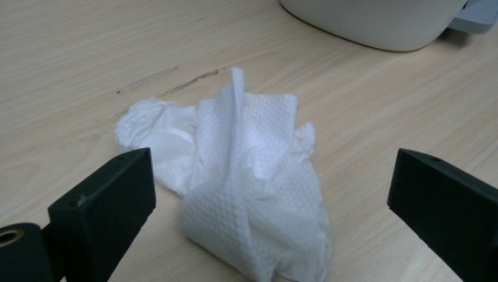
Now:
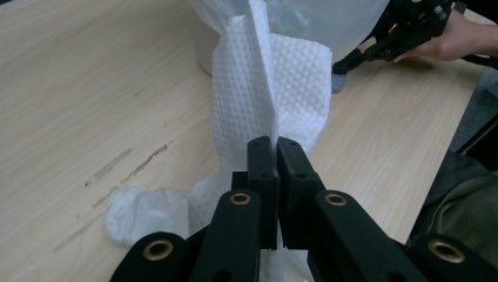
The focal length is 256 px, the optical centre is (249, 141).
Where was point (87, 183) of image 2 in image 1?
[119, 91]
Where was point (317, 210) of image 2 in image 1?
on the gripper
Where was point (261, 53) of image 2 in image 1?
moved
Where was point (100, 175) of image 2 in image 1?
[135, 86]
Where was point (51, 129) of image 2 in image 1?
[105, 38]
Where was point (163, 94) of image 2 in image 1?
[229, 23]
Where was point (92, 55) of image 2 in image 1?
out of view
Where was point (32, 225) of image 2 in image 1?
[52, 117]
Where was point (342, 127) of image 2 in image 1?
[469, 93]
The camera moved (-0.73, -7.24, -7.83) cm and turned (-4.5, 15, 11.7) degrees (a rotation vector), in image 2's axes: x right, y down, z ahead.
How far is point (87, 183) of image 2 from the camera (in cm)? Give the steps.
Match in image 1: (119, 91)
Lens distortion: small
Without the rotation = (119, 91) rotated by (4.5, -15, -11.7) degrees = (4, 99)
Shift in y = 99 - 183 = -84 px
Pixels from centre = 99 - 141 = -42 px
Depth = (focal length * move down - pixels from centre * move ahead) / shift = (256 * (-7.24) - (-42) * (-7.83)) / (-84) = (-1853.44 - 328.86) / (-84) = -2182.3 / (-84) = 26.0 cm
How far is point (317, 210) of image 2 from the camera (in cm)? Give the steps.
Match in image 1: it moves with the camera, so can't triangulate
Depth by eye: about 6.8 cm
